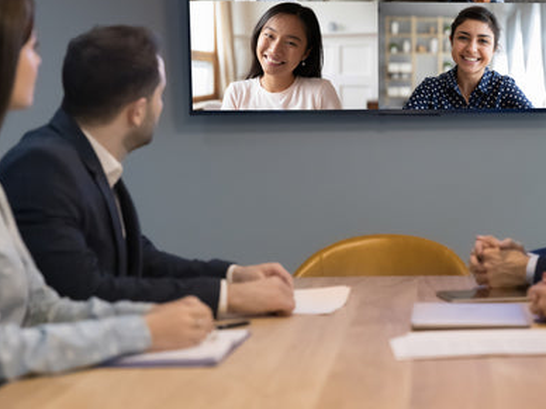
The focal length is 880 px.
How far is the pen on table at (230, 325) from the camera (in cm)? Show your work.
Edge pixels: (215, 325), (250, 322)
True size ≈ 8.0 cm
Size in the image = √((250 − 215)² + (325 − 322)²) = 35 px
Depth = focal length × true size ÷ size in the image = 880 × 8.0 ÷ 35 = 201.1 cm
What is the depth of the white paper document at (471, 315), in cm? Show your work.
Edge pixels: (411, 315), (531, 315)
True size ≈ 27.3 cm
Size in the image = 531 − 411 = 120 px
Depth = focal length × true size ÷ size in the image = 880 × 27.3 ÷ 120 = 200.2 cm
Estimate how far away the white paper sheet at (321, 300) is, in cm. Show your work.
Edge pixels: (295, 302), (348, 298)
True size ≈ 13.7 cm
Size in the image = √((348 − 295)² + (302 − 298)²) = 53 px
Depth = focal length × true size ÷ size in the image = 880 × 13.7 ÷ 53 = 227.5 cm
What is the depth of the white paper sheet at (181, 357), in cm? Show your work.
Edge pixels: (108, 366), (245, 328)
True size ≈ 26.2 cm
Size in the image = √((245 − 108)² + (366 − 328)²) = 142 px
Depth = focal length × true size ÷ size in the image = 880 × 26.2 ÷ 142 = 162.4 cm
